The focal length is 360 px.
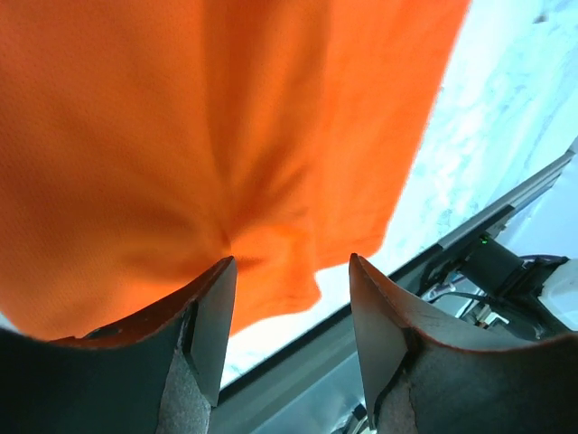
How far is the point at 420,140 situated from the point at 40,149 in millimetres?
205

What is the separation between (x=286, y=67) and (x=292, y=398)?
0.363m

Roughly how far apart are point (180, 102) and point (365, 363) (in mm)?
103

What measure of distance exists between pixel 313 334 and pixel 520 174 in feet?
1.210

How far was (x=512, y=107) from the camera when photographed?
308mm

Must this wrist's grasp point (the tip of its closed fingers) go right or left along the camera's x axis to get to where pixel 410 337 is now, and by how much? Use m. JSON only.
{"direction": "right", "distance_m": 0.025}

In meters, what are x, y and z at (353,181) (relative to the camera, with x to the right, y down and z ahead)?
(0.035, -0.022, 0.208)

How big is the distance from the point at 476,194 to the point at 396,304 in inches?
14.21

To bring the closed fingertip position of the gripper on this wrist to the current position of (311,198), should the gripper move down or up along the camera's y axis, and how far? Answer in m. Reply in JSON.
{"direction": "up", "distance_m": 0.029}

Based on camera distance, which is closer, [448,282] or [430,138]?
[430,138]

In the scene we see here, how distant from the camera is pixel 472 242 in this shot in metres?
0.457

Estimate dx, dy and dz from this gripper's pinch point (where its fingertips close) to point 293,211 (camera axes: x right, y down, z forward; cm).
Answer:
(0.1, -2.2, 3.1)

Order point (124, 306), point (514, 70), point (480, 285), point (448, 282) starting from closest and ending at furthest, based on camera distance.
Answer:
point (124, 306), point (514, 70), point (480, 285), point (448, 282)

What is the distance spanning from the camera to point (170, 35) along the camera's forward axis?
0.325ft

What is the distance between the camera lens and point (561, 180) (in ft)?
2.097

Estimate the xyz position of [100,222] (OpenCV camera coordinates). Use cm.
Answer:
(-6.7, 0.2, 12.2)

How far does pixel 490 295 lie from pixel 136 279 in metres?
0.442

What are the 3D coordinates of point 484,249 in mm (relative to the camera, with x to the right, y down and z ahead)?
(247, 40, 455)

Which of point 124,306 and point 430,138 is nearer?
point 124,306

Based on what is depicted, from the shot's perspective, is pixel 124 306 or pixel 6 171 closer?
pixel 6 171

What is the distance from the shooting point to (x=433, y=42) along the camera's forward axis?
6.95 inches

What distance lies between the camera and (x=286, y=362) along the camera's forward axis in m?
0.315

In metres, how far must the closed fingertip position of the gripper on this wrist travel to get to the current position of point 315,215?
0.056

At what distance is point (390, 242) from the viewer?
317 mm

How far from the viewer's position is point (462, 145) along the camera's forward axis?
0.949ft

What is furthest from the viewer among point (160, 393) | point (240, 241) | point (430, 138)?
point (430, 138)

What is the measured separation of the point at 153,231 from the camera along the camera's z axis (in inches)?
5.39
